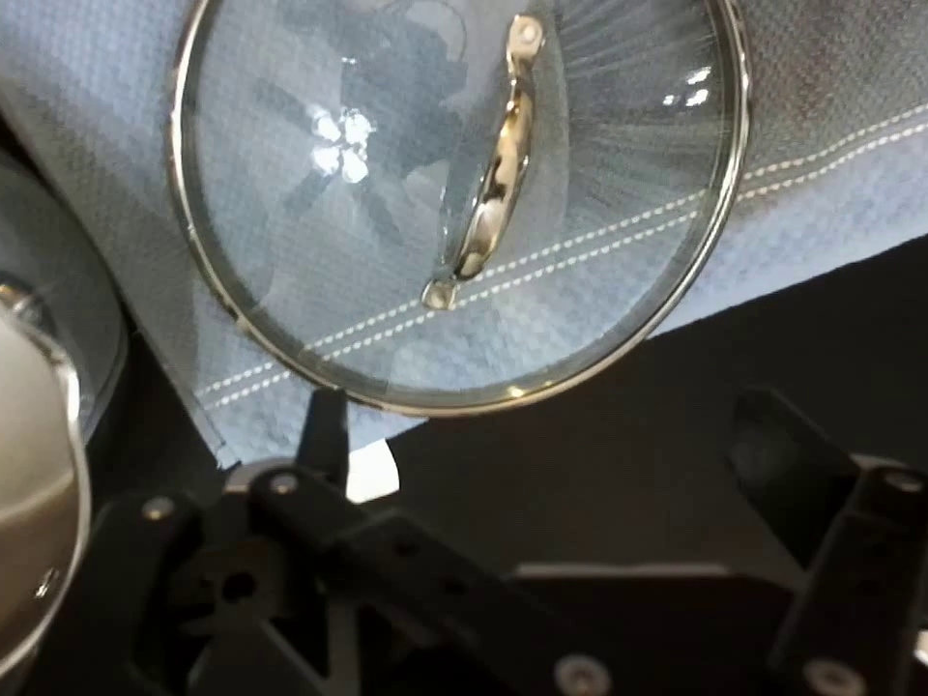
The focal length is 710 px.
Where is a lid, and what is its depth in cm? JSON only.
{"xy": [456, 162], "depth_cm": 31.8}
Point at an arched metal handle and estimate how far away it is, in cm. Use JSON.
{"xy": [495, 201], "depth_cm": 27.2}
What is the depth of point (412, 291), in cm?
34.5
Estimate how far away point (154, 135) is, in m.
0.30
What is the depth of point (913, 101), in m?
0.33
